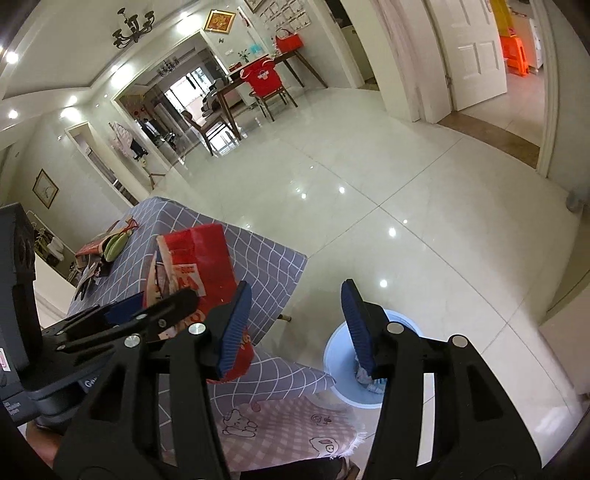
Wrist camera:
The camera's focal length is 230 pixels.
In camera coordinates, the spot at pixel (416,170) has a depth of 1.07 meters.
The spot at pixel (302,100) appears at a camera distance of 2.74 meters.
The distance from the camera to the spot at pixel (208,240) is 0.17 meters.
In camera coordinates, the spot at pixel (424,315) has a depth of 0.65 meters.
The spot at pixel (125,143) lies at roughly 3.15 meters from the camera.
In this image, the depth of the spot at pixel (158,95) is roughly 3.97 meters.
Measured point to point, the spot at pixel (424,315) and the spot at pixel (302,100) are 2.94 meters apart.
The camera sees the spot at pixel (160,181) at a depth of 3.82 meters.
